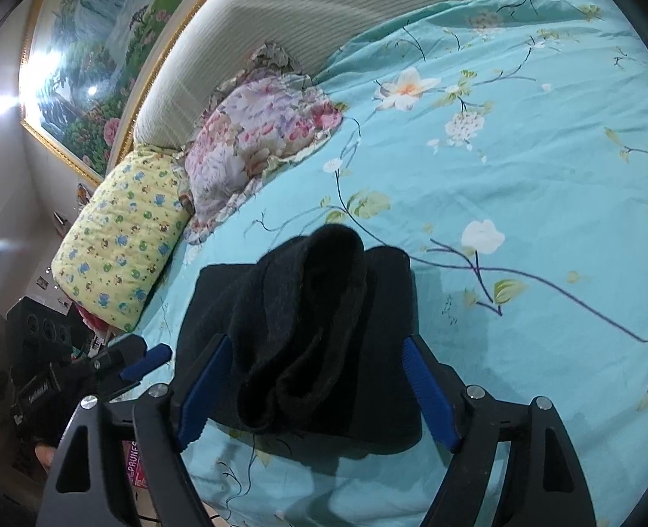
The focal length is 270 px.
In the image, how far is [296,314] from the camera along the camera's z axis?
0.408 feet

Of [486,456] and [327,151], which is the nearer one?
[486,456]

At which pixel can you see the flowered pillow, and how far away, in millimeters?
[259, 143], 446 millimeters

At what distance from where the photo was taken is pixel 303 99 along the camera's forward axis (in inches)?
16.91

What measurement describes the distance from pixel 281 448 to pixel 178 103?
28.59 inches

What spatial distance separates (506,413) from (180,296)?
559 millimetres

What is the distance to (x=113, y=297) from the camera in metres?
0.49

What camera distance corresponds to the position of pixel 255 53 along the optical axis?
1.306 ft

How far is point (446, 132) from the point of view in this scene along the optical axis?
0.734 feet

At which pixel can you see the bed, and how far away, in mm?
(534, 177), 132 mm

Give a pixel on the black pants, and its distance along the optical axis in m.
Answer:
(319,328), 0.129 m

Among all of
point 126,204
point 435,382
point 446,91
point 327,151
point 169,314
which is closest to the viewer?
point 435,382

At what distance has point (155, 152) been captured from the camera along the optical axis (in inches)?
24.55

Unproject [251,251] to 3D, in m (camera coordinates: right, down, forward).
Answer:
(-0.105, -0.018, 0.375)

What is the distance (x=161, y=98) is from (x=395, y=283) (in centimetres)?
73.1

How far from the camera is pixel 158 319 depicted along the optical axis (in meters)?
0.51

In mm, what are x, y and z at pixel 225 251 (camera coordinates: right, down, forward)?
(-173, -22, 444)

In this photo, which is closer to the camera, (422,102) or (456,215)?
(456,215)

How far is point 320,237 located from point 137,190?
70.4 centimetres

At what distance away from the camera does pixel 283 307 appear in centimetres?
13.0
